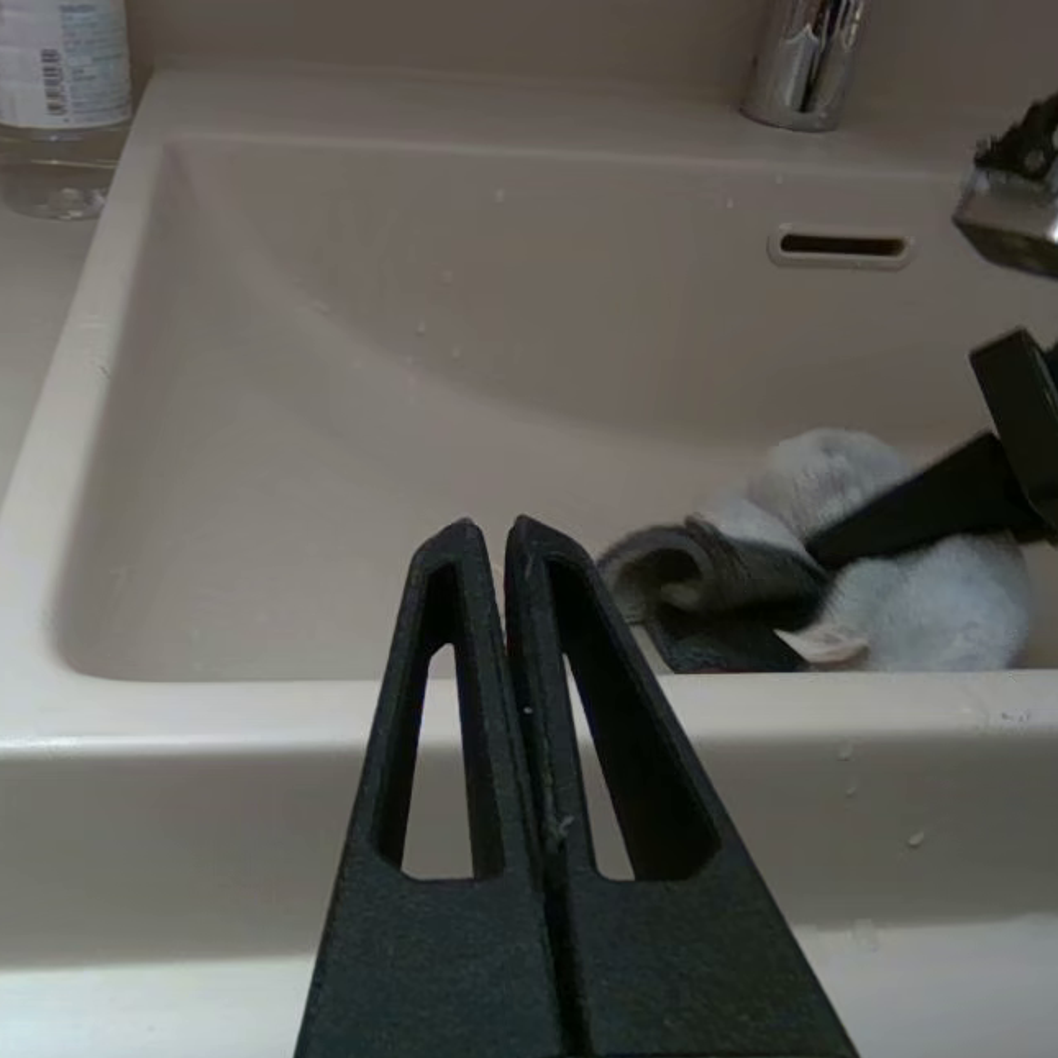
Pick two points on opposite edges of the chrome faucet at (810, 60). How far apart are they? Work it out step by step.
Actual span ≈ 4.5 cm
Edges: (757, 48), (851, 70)
Span in the image = √((851 − 757)² + (70 − 48)²) = 97 px
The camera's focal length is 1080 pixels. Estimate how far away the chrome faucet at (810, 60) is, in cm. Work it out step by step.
Depth = focal length × actual span / span in the image = 1080 × 4.5 / 97 = 50.1 cm
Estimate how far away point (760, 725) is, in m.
0.18
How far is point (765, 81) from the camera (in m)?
0.51
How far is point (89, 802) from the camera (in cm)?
17.8
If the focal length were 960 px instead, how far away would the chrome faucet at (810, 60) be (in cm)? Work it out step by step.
Depth = focal length × actual span / span in the image = 960 × 4.5 / 97 = 44.5 cm
